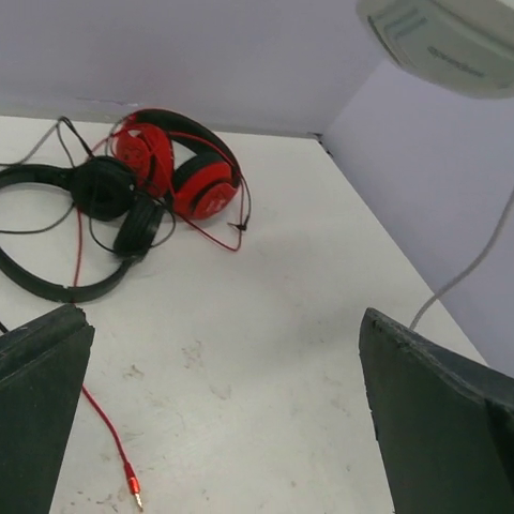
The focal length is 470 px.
Q1. If the picture were mirrored horizontally, on which side of the black headphones located at (97, 184) would the red headphones located at (199, 186) show up, left or right?
A1. Left

Q2. Tap the black headphones located at (97, 184) on its left side, camera view. Does the black headphones located at (97, 184) end up farther or closer, relative to the red headphones located at (199, 186)?
A2. Closer

